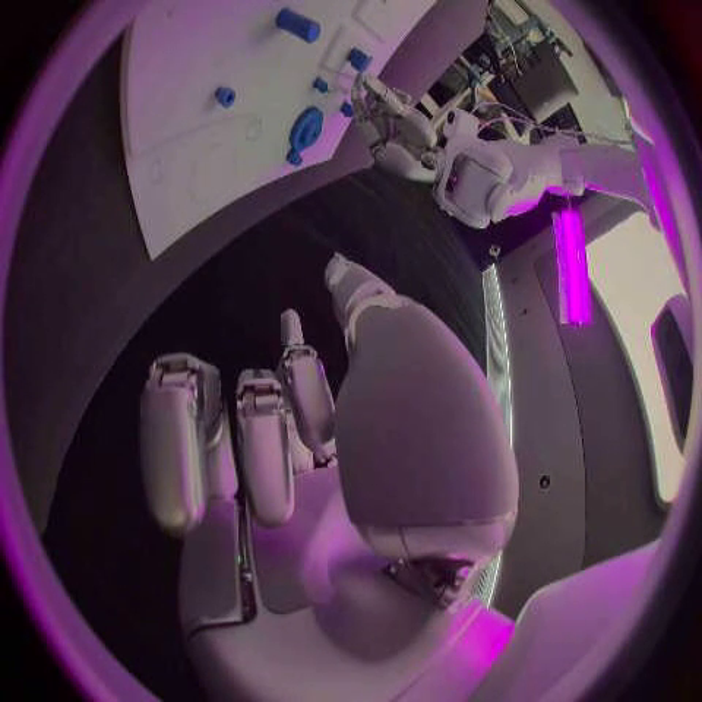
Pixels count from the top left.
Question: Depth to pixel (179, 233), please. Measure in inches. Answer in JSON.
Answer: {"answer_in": 6.4}

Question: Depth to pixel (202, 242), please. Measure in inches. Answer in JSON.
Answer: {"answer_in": 8.7}

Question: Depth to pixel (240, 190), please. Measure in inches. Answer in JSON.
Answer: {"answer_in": 8.4}

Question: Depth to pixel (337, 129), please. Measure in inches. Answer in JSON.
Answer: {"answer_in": 11.2}

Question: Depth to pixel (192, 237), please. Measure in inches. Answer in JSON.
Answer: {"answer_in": 7.8}

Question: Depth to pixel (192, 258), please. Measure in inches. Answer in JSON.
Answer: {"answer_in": 8.7}

